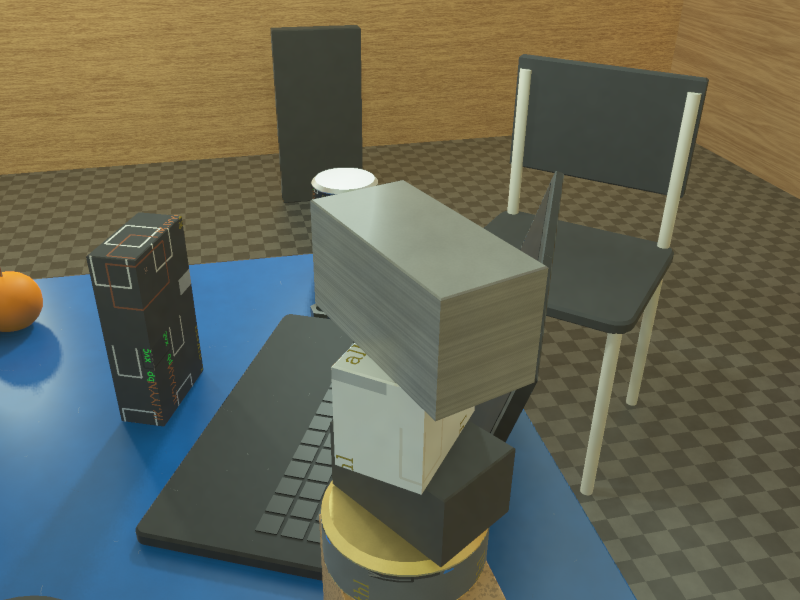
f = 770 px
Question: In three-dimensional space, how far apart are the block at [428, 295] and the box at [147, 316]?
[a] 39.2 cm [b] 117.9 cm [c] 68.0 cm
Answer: [a] 39.2 cm

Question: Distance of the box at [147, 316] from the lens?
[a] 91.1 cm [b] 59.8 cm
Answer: [b] 59.8 cm

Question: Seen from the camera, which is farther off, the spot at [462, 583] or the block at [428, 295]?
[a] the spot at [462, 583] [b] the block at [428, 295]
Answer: [a] the spot at [462, 583]

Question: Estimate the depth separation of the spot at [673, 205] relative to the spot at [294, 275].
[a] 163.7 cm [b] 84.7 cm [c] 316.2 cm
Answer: [b] 84.7 cm

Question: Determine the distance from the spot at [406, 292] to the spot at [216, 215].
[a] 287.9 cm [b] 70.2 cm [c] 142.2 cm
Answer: [a] 287.9 cm

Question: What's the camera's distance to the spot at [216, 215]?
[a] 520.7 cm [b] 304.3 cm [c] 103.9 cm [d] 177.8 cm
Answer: [b] 304.3 cm

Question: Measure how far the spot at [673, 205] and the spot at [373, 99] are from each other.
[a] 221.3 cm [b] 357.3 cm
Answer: [a] 221.3 cm

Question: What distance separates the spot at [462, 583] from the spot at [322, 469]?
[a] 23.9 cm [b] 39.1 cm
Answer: [a] 23.9 cm

